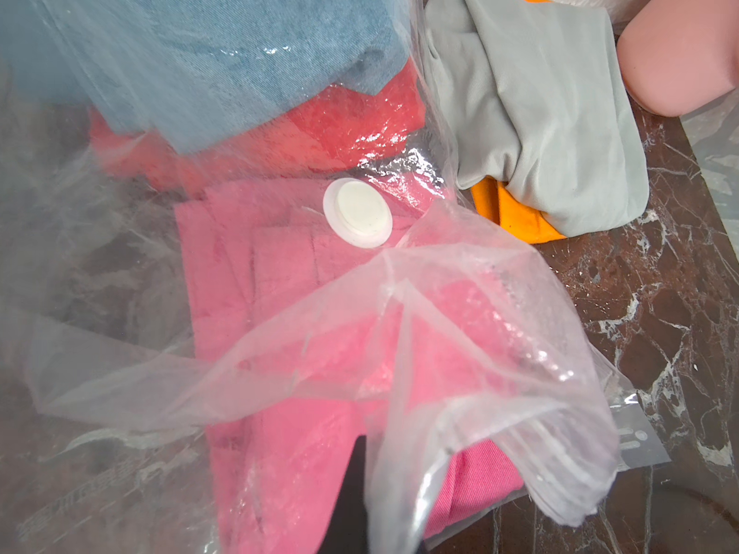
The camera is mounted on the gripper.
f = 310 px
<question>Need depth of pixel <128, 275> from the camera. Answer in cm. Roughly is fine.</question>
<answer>Maybe 23 centimeters.</answer>
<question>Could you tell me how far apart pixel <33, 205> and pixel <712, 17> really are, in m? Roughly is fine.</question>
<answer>That's roughly 0.75 meters.</answer>
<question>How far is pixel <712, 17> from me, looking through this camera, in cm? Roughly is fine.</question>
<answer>Pixel <712, 17> sits about 39 centimeters away.</answer>
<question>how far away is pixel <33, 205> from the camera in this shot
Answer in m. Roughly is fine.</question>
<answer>It's roughly 0.22 meters from the lens.</answer>
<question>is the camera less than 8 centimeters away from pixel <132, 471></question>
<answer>no</answer>
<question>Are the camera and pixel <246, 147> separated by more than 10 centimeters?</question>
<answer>yes</answer>
